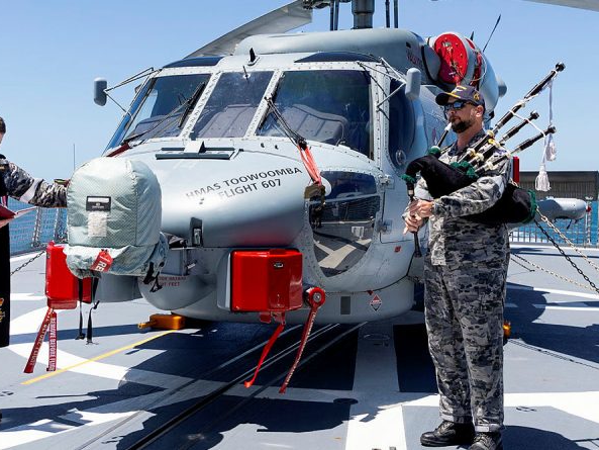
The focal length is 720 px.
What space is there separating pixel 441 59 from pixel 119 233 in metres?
5.23

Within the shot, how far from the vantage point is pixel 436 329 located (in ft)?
14.1

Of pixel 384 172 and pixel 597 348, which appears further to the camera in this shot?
pixel 597 348

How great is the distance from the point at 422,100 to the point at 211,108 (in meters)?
2.12

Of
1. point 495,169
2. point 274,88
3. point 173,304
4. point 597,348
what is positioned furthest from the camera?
point 597,348

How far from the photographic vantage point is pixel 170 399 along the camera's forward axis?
16.5 ft

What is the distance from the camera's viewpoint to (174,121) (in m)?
5.71

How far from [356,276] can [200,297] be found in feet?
3.85

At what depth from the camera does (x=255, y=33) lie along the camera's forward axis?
10.2 meters

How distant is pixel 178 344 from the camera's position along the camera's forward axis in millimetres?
6787

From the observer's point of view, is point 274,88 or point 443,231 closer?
point 443,231

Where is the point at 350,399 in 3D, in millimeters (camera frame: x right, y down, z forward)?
(360, 1251, 5156)

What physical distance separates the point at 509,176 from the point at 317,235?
1369mm

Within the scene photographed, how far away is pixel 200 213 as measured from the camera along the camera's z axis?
4333 millimetres

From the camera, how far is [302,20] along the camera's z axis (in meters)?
10.3

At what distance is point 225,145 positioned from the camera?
17.0ft

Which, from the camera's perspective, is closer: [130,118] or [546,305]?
[130,118]

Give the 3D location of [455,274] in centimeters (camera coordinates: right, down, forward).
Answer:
(87, 28, 408)

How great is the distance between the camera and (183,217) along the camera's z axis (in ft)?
14.2

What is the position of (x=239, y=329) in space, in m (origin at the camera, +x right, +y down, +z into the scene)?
(-0.63, 1.09, 7.50)

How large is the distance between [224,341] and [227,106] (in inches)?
94.8

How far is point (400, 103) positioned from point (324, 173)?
4.34ft

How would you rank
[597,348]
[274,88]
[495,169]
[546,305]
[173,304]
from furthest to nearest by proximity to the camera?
[546,305], [597,348], [274,88], [173,304], [495,169]
